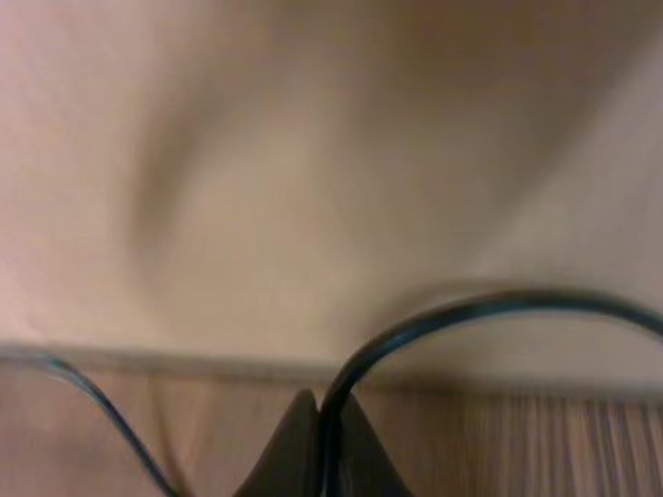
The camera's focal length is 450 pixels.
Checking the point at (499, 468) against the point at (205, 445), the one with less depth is the point at (499, 468).
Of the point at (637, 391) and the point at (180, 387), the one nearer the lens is the point at (637, 391).
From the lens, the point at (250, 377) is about 171mm away.
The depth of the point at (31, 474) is 182mm.
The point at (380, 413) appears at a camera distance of 148mm.
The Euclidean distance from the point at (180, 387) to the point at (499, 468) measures 120mm.
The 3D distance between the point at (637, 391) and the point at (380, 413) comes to 75mm.
